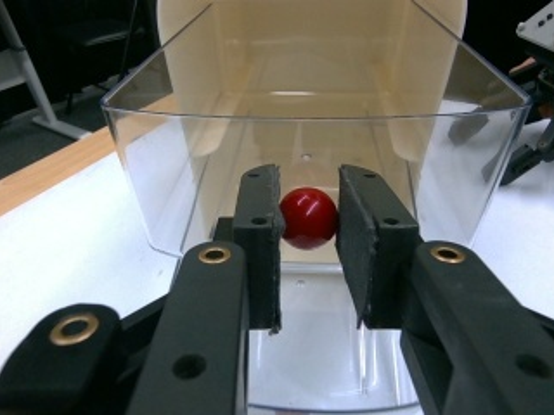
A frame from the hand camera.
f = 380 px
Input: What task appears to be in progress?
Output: Placing or removing a red object
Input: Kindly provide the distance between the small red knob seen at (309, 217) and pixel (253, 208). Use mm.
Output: 26 mm
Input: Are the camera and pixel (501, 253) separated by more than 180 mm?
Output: yes
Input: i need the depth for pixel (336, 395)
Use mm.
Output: 206 mm
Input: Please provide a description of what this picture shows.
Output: A black two-fingered gripper holds a shiny round red object in front of a clear plastic container on a white surface.
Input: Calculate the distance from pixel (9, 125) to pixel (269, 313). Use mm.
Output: 2586 mm
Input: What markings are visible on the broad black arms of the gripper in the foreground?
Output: Brass-coloured rings and dark round holes
